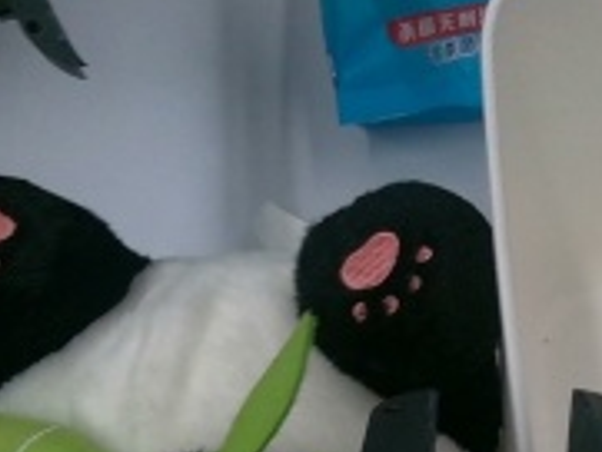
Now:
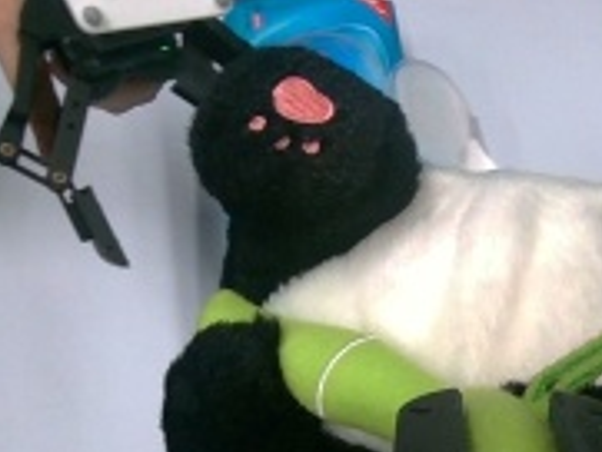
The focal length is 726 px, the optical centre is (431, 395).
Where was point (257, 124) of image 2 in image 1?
moved
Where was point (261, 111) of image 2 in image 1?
moved
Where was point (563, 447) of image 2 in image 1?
on the gripper
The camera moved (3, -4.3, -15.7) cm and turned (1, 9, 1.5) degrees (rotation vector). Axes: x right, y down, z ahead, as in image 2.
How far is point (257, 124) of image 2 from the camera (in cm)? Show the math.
Same point in image 1: it moved, so can't triangulate
Depth ≈ 15.0 cm
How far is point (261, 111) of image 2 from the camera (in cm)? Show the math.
Same point in image 1: it moved, so can't triangulate
Depth ≈ 15.0 cm
